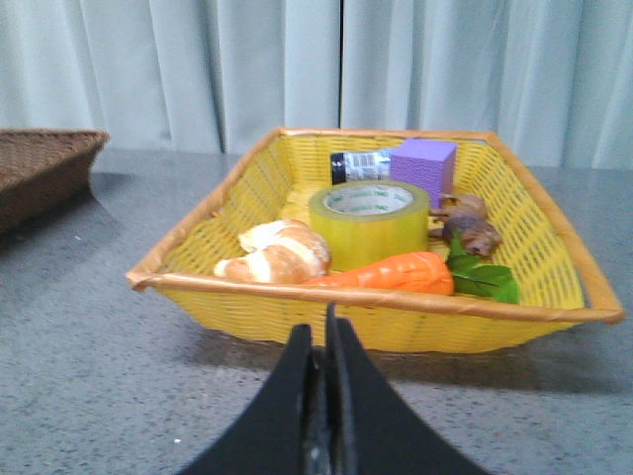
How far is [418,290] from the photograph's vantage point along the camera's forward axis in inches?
14.04

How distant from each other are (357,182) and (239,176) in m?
0.12

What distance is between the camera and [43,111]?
33.13 inches

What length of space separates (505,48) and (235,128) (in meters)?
0.42

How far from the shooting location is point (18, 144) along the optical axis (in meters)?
0.67

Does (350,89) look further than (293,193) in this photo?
Yes

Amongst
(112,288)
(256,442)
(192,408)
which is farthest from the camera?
(112,288)

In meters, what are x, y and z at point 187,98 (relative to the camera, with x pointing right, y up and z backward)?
(-0.200, 0.203, -0.777)

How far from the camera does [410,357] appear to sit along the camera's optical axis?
338 mm

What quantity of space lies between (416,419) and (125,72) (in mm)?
819

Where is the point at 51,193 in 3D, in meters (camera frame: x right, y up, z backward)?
(-0.298, 0.037, -0.559)

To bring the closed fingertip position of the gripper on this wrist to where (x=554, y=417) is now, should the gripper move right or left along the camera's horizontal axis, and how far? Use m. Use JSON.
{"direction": "right", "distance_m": 0.138}

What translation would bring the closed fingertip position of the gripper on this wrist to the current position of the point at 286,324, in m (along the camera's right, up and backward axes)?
(-0.020, -0.031, -0.196)

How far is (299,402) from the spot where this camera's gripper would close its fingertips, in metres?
0.04

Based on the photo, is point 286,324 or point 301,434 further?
point 286,324

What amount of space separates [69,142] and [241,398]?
49.9 cm

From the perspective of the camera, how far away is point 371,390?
82mm

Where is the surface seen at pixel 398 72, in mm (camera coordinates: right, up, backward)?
(124, 224, -714)

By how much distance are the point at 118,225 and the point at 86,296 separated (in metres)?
0.15

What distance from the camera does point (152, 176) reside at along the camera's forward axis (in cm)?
70.1

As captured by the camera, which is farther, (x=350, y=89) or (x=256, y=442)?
(x=350, y=89)

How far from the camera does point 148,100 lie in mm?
794

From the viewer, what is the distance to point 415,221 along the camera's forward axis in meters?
0.42

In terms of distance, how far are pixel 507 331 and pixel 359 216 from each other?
0.525 ft

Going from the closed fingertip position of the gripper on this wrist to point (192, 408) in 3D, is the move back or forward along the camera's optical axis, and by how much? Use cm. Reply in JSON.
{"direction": "forward", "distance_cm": 18.1}

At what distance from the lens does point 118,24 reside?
2.456ft

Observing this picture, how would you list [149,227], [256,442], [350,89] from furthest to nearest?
1. [350,89]
2. [149,227]
3. [256,442]
